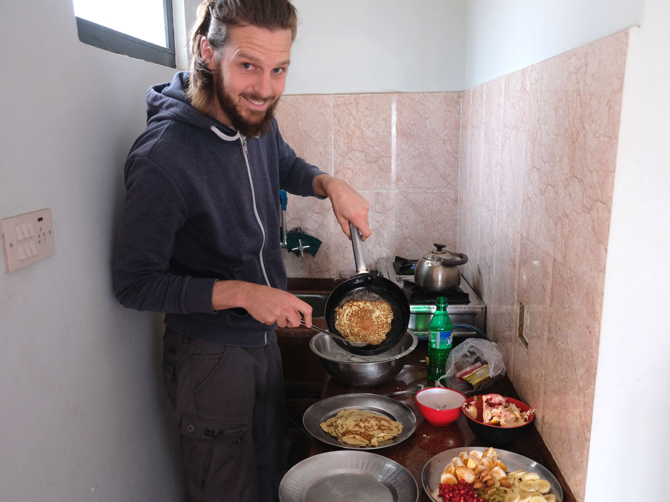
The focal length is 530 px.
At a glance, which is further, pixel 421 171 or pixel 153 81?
pixel 421 171

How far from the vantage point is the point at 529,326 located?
1.31m

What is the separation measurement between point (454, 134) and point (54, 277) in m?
1.80

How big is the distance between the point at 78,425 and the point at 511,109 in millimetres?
1373

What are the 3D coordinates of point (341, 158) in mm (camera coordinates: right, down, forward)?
(28, -431, 2442)

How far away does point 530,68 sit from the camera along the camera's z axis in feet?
4.25

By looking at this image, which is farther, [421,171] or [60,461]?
[421,171]

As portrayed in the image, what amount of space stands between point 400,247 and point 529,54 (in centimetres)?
128

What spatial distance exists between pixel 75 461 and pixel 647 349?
1.18 m

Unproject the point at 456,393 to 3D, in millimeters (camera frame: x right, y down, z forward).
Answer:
(321, 375, 1391)

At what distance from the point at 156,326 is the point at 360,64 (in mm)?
1454

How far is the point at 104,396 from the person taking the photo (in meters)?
1.32

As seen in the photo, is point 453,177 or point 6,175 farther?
point 453,177

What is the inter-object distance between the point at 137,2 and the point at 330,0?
85 cm

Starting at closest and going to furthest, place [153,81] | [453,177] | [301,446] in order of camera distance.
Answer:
[153,81] → [301,446] → [453,177]

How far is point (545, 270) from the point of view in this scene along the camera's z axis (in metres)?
1.18

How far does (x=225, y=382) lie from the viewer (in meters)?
1.43

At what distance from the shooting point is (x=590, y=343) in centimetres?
94

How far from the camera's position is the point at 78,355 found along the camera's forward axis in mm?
1198

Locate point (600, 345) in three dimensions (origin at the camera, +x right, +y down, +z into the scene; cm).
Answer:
(45, 16, 90)

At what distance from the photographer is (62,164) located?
1.14 m

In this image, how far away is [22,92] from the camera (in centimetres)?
100

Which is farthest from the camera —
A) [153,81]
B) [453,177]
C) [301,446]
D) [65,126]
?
[453,177]
